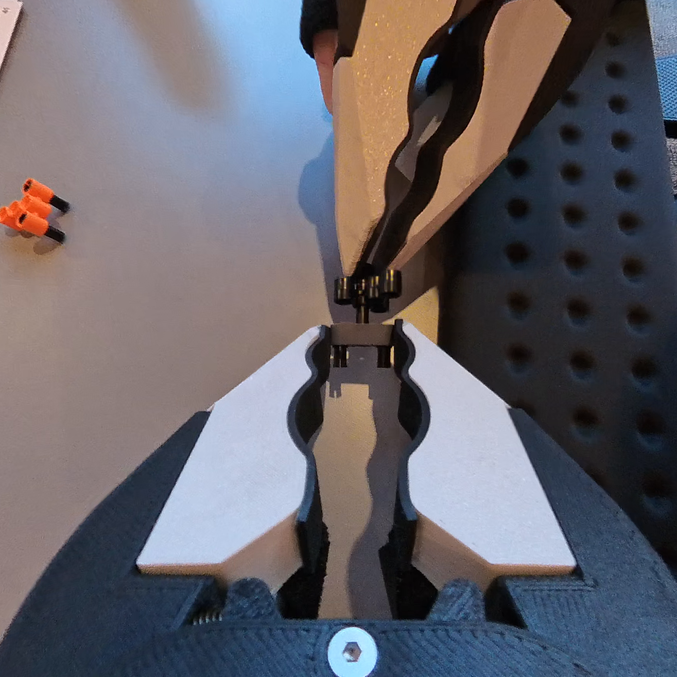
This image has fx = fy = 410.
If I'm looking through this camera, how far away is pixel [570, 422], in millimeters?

about 141 millimetres

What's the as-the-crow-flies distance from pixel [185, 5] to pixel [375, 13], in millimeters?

about 186 millimetres

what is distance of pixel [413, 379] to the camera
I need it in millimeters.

about 102 millimetres

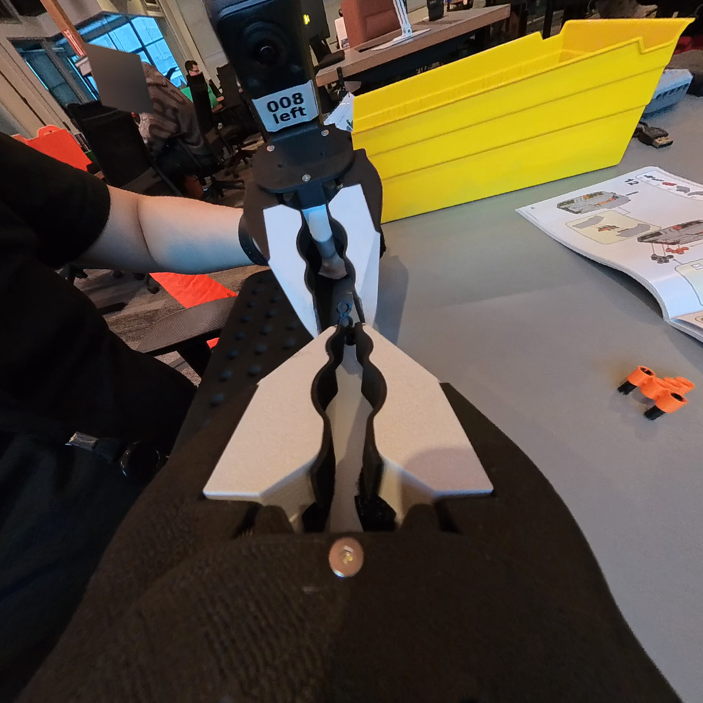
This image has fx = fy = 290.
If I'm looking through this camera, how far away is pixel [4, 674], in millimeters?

about 170 millimetres

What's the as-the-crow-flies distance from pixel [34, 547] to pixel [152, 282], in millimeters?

about 2447 millimetres

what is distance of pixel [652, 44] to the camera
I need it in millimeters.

about 258 millimetres

